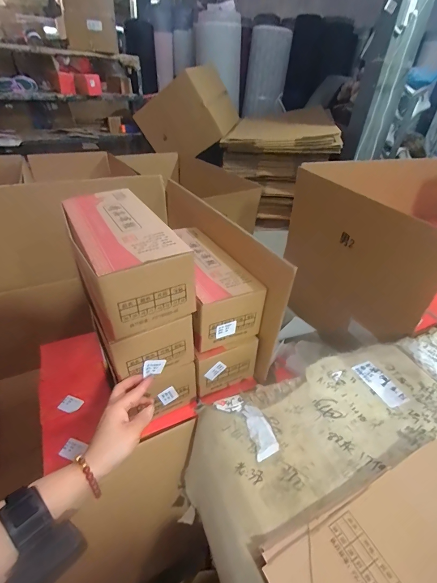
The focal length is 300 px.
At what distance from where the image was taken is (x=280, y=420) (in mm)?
516

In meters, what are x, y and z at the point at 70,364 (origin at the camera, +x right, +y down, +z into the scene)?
(-0.328, 0.162, 0.664)

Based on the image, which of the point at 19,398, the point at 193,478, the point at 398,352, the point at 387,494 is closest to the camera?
the point at 387,494

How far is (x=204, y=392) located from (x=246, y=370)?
0.097 m

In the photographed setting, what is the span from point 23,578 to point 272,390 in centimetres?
41.0

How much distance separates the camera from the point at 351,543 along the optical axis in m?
0.372

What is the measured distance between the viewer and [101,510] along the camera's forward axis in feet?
1.635

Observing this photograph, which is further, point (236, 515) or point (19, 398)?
point (19, 398)

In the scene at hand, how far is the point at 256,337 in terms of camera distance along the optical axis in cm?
59.6

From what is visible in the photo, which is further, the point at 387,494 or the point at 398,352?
the point at 398,352

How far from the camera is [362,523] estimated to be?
0.387 m

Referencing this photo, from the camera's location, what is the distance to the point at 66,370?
25.70 inches

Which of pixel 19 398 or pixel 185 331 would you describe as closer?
pixel 185 331

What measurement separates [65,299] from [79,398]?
436 mm

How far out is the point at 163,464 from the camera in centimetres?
54.0

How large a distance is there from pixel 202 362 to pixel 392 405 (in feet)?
1.187

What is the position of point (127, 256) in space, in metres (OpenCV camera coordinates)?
(-0.120, -0.046, 0.397)

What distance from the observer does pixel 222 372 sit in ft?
1.937

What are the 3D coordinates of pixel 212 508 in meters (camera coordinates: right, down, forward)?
(-0.010, 0.333, 0.460)

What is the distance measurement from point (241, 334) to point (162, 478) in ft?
0.974

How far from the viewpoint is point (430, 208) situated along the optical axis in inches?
69.60

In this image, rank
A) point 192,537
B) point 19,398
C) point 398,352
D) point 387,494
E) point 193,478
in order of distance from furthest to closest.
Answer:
point 19,398
point 398,352
point 192,537
point 193,478
point 387,494

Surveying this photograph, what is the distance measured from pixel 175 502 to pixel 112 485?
0.438ft
